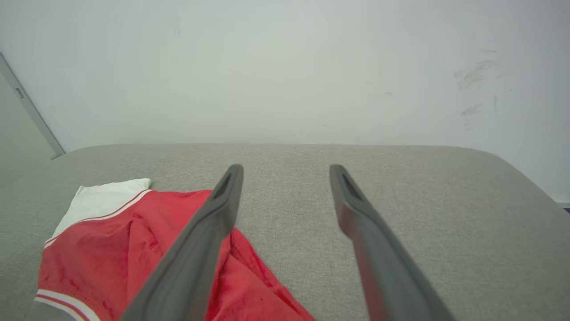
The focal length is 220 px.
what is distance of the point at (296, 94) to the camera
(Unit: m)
0.596

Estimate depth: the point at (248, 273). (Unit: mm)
201

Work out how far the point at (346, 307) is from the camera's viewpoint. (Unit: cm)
20.5

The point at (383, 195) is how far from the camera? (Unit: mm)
322

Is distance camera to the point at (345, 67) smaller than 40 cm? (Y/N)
N

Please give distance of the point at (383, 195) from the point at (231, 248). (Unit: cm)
22.6

